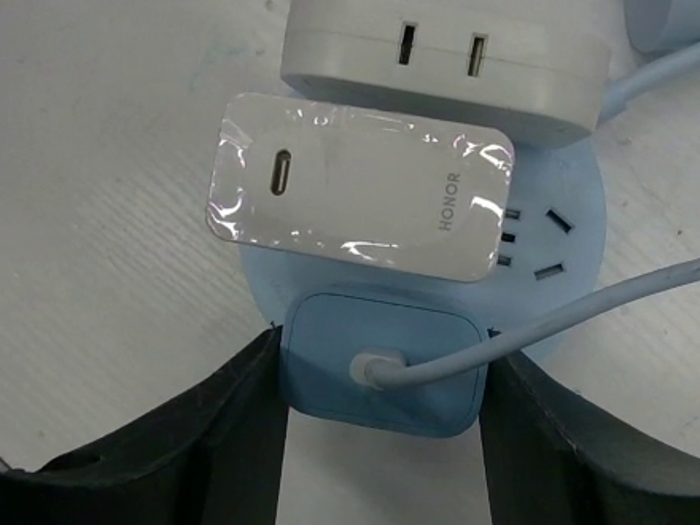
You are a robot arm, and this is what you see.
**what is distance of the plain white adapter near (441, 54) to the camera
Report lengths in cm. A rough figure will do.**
11 cm

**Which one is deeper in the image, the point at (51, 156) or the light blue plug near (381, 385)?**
the point at (51, 156)

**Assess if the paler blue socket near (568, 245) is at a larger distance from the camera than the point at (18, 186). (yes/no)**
no

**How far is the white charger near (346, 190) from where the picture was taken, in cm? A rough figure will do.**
11 cm

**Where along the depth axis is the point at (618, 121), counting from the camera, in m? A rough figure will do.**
0.19 m

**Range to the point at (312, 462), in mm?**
199 mm

